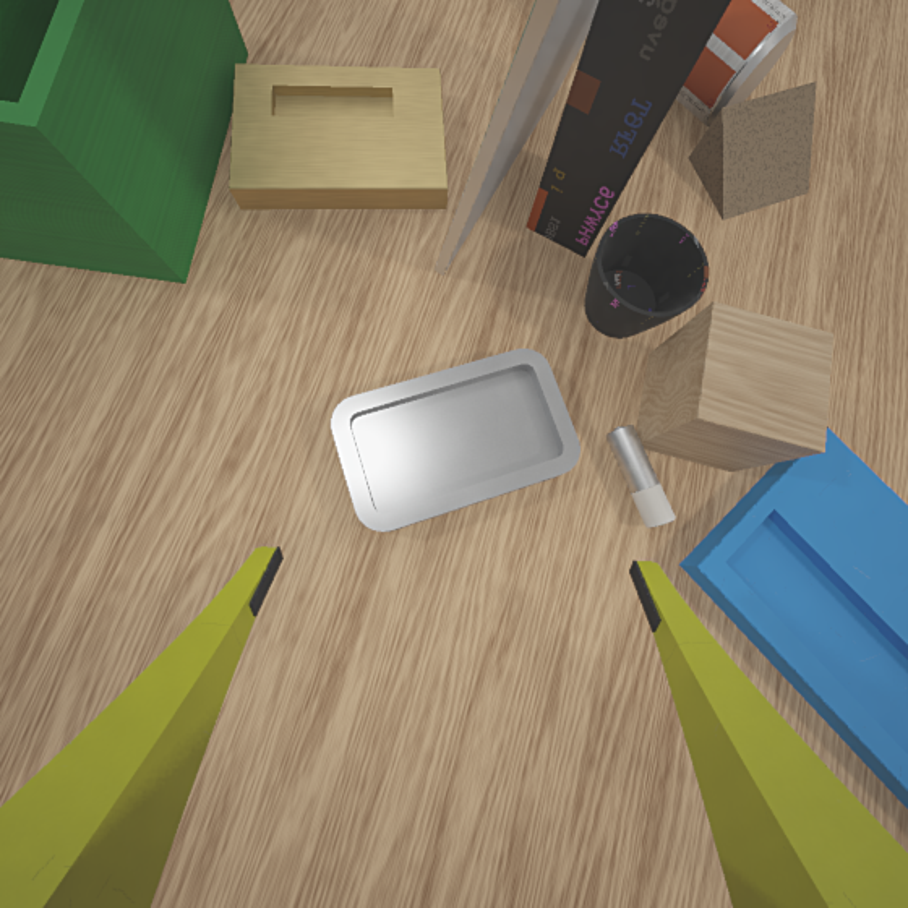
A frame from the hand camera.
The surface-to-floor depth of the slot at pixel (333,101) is 0.005 m.
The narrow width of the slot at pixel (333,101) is 0.021 m.
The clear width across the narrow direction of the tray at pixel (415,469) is 0.049 m.
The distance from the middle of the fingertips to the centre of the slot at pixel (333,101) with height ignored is 0.249 m.
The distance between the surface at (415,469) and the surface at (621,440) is 0.102 m.
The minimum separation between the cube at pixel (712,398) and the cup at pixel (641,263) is 0.005 m.
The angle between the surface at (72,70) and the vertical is 0 degrees.
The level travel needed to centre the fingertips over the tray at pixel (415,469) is 0.054 m.
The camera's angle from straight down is 12 degrees.
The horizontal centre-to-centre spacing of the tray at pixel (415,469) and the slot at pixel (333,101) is 0.200 m.
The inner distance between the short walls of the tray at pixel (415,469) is 0.094 m.
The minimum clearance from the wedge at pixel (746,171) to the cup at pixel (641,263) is 0.071 m.
